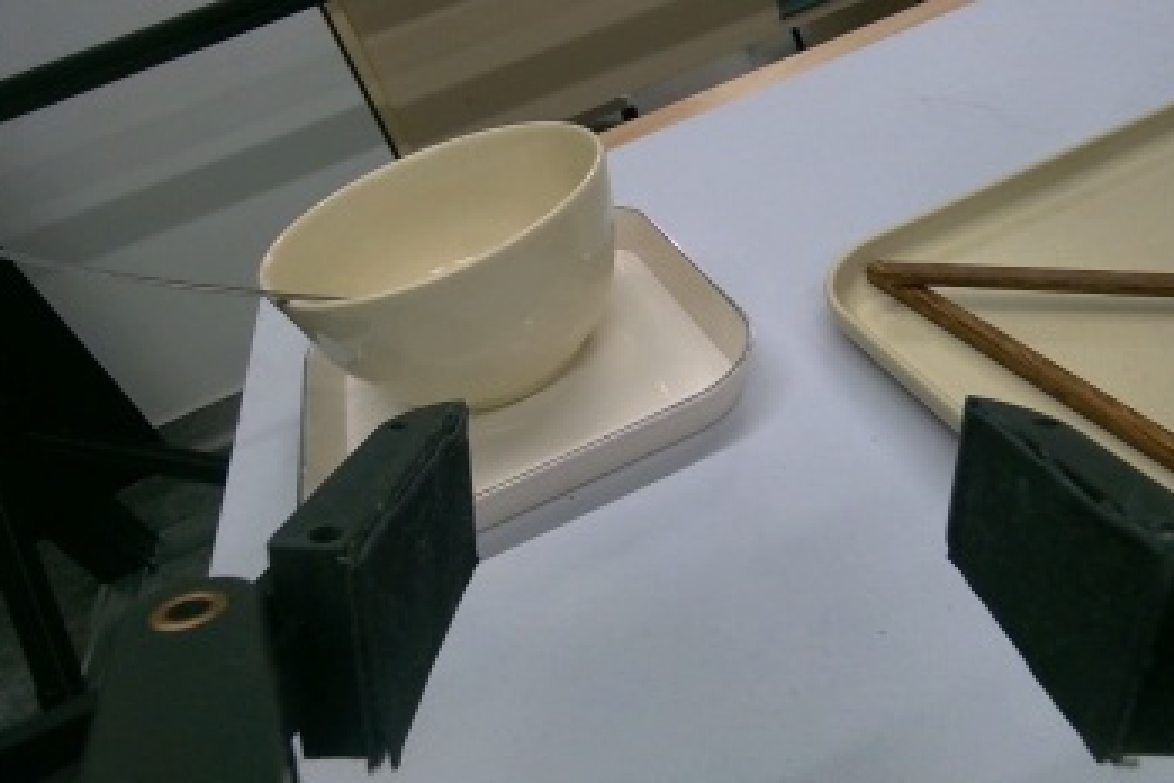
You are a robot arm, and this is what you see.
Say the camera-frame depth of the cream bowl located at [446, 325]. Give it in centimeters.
21.0
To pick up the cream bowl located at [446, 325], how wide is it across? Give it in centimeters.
9.8
